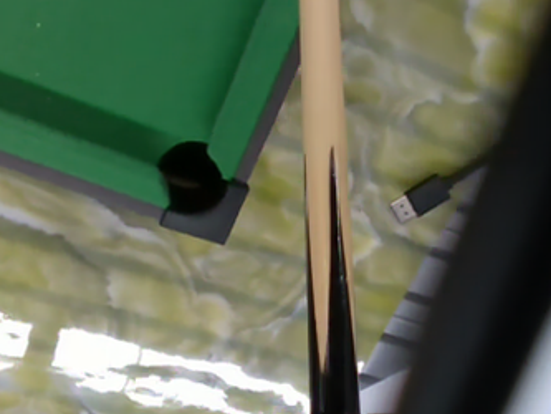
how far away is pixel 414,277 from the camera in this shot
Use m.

around 0.543 meters

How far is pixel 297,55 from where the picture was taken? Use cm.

around 38.9 centimeters

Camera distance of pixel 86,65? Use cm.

around 39.8 centimeters

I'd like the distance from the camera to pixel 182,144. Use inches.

around 16.6 inches

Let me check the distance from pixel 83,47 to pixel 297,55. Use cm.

around 10.8 centimeters

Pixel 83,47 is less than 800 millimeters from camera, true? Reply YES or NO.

YES

